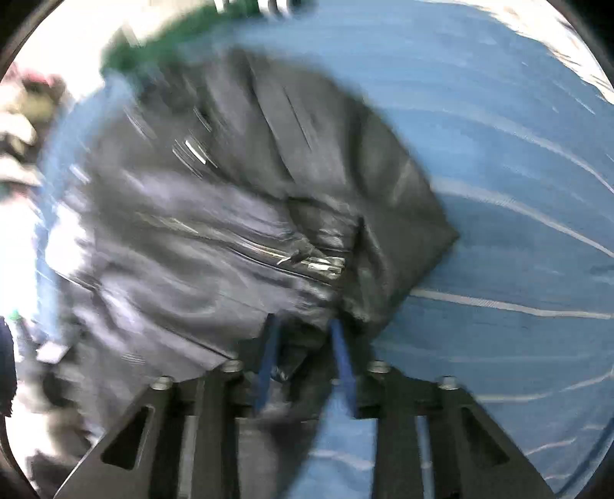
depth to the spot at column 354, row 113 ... 3.0 inches
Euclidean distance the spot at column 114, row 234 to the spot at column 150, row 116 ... 3.0 inches
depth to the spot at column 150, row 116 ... 3.8 inches
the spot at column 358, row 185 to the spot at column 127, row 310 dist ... 6.1 inches
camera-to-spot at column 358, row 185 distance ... 3.2 inches
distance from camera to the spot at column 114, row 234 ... 4.4 inches
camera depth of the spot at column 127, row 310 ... 4.7 inches
